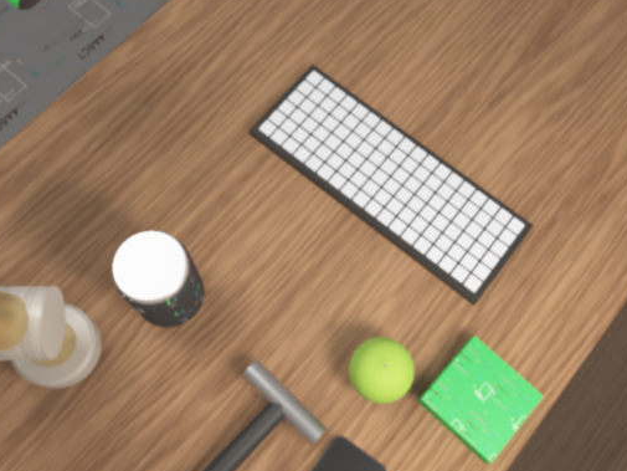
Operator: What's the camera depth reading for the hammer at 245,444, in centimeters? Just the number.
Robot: 76.4
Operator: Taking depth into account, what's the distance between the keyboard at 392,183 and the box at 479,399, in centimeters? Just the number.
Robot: 28.1
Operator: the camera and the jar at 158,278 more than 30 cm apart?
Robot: yes
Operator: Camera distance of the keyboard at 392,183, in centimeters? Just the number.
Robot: 87.4
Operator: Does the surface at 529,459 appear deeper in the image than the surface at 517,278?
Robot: yes
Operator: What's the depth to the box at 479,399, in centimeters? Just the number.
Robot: 77.9
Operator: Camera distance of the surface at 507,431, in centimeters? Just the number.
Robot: 76.9
